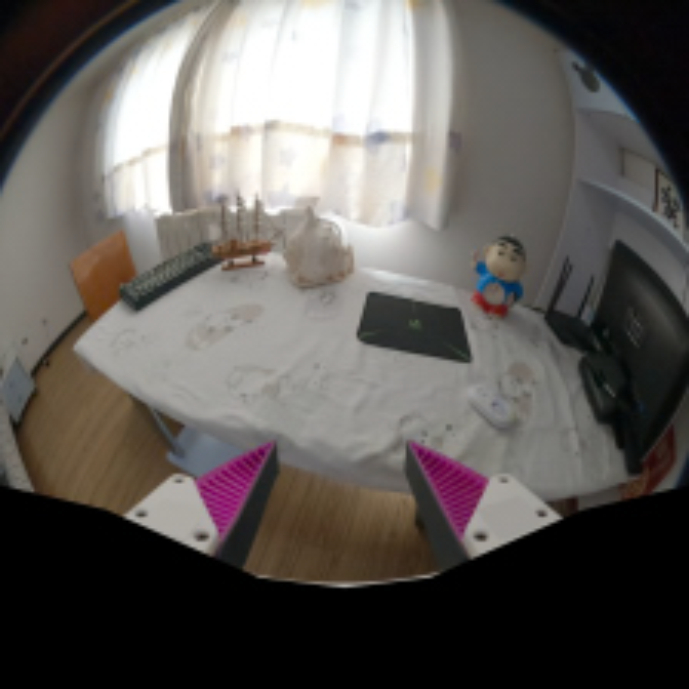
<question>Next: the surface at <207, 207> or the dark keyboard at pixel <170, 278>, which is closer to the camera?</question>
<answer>dark keyboard at pixel <170, 278></answer>
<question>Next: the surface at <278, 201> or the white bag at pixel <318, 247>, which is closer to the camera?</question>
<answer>white bag at pixel <318, 247></answer>
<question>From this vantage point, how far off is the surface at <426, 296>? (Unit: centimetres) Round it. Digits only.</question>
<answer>71</answer>
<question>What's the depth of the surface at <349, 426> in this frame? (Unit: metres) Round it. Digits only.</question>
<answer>0.39</answer>
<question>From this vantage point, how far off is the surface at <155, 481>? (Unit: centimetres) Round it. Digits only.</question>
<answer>88</answer>
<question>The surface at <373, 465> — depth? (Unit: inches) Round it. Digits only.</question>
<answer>14</answer>
